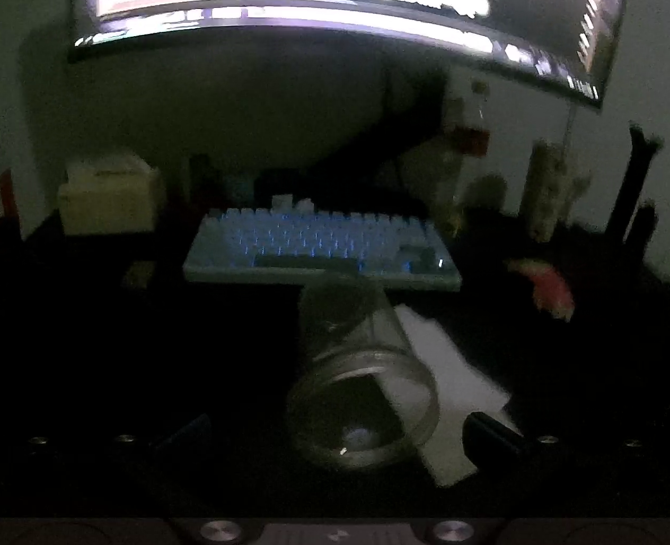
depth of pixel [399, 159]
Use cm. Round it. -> about 66 cm
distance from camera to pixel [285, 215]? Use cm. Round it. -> about 50 cm
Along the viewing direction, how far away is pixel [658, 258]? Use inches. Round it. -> about 31 in
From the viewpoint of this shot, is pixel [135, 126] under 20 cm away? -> no
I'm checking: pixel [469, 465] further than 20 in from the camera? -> no
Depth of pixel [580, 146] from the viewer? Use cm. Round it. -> about 67 cm
